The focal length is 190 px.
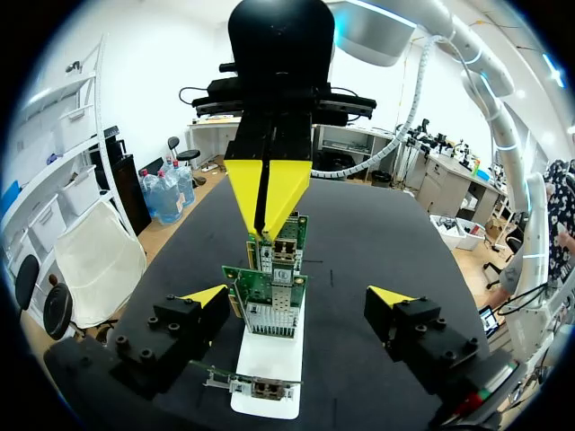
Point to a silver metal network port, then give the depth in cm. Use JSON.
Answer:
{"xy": [286, 249], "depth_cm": 12.8}

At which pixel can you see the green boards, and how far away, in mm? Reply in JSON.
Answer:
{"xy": [269, 302], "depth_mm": 156}

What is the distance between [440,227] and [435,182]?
46.0 cm

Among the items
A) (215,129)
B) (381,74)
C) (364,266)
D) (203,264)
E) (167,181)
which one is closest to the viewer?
(203,264)

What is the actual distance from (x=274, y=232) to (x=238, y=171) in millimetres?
41

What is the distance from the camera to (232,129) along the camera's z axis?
2.851 m

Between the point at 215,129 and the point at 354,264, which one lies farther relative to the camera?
the point at 215,129

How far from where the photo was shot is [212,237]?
0.370 m

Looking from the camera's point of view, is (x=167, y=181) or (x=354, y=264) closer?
(x=354, y=264)

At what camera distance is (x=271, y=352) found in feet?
0.641

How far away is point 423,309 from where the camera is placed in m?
0.061

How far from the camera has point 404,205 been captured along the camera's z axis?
0.556 meters

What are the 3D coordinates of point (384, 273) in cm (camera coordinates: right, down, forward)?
(16.7, 10.3, 32.3)

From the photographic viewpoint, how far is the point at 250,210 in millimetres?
96

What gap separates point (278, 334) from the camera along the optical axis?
0.204m

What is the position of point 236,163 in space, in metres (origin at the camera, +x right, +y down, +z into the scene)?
(-0.035, -0.033, 0.103)

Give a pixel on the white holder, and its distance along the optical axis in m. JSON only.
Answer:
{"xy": [265, 373], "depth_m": 0.170}

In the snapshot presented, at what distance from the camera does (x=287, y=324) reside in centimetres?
18.1

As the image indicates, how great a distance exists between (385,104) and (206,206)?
2.916 meters

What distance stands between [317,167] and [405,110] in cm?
172.8
